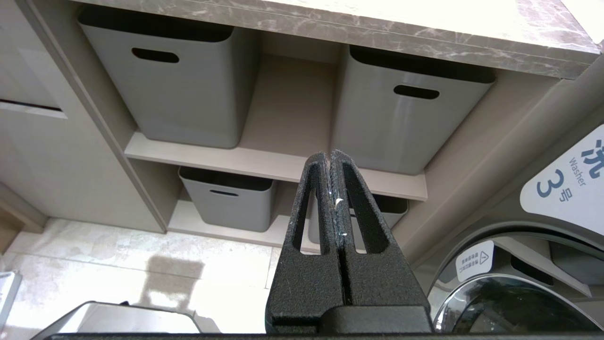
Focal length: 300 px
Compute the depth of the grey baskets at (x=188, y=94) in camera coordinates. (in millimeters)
585 millimeters.
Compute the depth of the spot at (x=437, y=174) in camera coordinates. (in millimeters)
676 millimeters.
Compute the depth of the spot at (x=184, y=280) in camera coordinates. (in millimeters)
979 millimeters.
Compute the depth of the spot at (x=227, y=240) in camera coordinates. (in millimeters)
1074 millimeters.
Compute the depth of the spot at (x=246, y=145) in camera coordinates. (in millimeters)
756 millimeters.
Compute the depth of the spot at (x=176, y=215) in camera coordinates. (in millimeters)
1062 millimeters.
